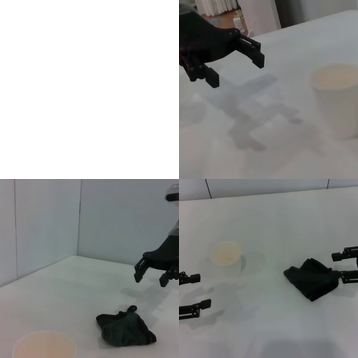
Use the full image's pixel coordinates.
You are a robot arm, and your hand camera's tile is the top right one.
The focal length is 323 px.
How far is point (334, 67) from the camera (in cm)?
44.0
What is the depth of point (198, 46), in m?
0.42
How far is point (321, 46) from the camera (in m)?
0.74
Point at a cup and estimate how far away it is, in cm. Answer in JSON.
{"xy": [338, 99], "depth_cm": 39.3}
